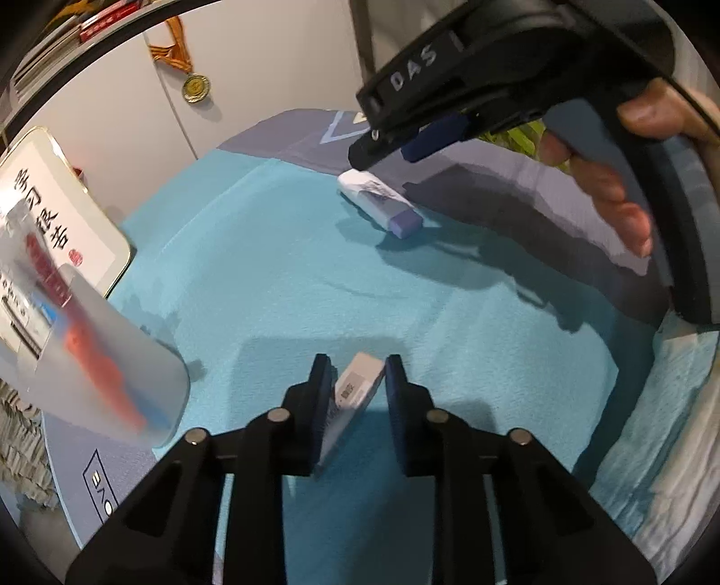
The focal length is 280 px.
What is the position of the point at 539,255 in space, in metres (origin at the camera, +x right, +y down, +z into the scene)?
(0.117, -0.025, 0.154)

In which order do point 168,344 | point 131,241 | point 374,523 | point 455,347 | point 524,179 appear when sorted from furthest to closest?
point 131,241 → point 524,179 → point 168,344 → point 455,347 → point 374,523

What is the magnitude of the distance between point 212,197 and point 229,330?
0.18m

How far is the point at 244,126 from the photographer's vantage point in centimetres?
52.2

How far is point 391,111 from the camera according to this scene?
84mm

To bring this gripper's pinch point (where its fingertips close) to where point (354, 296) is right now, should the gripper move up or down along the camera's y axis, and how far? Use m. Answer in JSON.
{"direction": "up", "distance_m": 0.033}

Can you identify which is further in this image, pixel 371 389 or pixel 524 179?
pixel 524 179

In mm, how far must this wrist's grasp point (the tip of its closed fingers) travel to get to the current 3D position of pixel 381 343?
16

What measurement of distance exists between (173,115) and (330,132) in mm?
395

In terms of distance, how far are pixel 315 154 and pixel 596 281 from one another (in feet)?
0.94

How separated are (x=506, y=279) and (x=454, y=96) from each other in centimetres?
10.9

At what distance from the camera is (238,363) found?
143mm

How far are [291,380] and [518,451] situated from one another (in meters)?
0.11

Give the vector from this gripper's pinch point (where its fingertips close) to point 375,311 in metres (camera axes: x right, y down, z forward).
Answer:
(0.008, -0.025, 0.019)

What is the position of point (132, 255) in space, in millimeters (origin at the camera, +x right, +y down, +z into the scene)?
(-257, -43, 228)

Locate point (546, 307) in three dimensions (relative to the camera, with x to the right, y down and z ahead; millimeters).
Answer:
(107, 8, 133)

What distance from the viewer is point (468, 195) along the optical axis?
0.20 meters

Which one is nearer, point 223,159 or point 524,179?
point 524,179

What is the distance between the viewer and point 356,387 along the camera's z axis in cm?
11.9

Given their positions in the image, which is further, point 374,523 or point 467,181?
point 467,181

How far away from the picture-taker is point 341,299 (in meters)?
0.16

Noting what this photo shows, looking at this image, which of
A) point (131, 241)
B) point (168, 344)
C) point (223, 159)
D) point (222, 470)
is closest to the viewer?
point (222, 470)

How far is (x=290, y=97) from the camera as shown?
555 millimetres

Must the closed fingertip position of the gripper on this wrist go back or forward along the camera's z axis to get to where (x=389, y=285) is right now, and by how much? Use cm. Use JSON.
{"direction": "forward", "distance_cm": 2.7}

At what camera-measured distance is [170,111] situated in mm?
370

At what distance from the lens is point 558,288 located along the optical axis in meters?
0.14

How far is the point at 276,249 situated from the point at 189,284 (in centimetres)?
7.8
